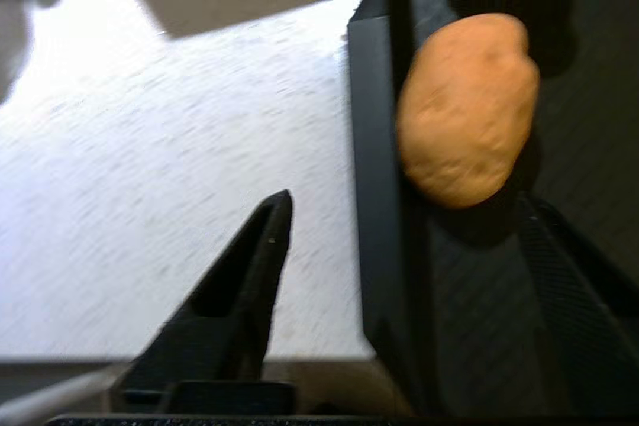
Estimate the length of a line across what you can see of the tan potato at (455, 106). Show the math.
Real span ≈ 6.3 cm
Endpoints: (401, 95), (531, 122)
Apparent span = √((531 − 401)² + (122 − 95)²) = 133 px
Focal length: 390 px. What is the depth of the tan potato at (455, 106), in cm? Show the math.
Depth = focal length × real span / apparent span = 390 × 6.3 / 133 = 18.5 cm
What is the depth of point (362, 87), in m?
0.215
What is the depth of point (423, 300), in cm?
21.7
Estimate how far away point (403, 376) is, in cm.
20.6
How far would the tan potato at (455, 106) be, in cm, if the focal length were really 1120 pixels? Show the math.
Depth = focal length × real span / apparent span = 1120 × 6.3 / 133 = 53.1 cm
